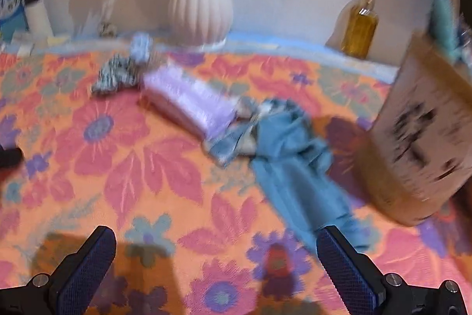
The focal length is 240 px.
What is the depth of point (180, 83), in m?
0.195
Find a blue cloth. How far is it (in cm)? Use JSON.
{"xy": [290, 162], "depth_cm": 16.8}
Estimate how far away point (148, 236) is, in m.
0.140
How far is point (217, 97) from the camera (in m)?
0.199
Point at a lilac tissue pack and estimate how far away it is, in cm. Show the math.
Position in the image: (182, 97)
Edge pixels: (173, 121), (200, 80)
Span in the image = sqrt((200 - 173)^2 + (121 - 80)^2) = 49 px
Physical span: about 4.2 cm
Depth = focal length * physical span / span in the image = 240 * 4.2 / 49 = 20.6 cm
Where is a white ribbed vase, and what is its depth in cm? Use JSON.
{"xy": [202, 4], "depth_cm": 25.6}
